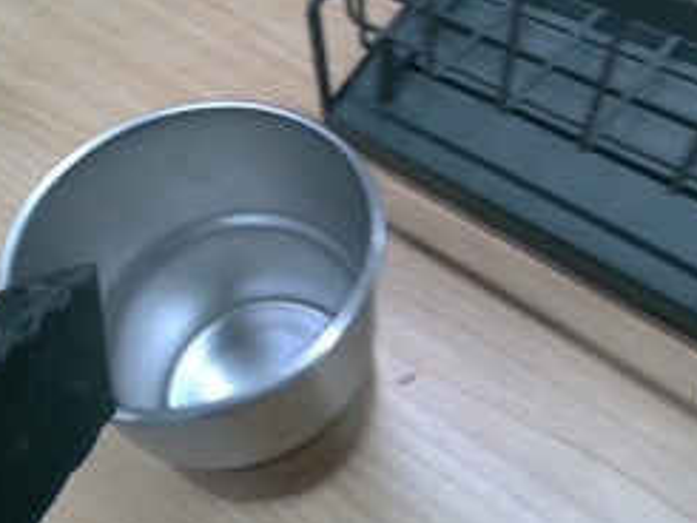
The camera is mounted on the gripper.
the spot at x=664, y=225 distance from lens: 19.3 cm
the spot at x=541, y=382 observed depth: 18.8 cm
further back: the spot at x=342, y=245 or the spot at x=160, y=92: the spot at x=160, y=92
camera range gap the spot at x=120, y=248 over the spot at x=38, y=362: 9.0 cm
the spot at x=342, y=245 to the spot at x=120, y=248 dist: 5.8 cm
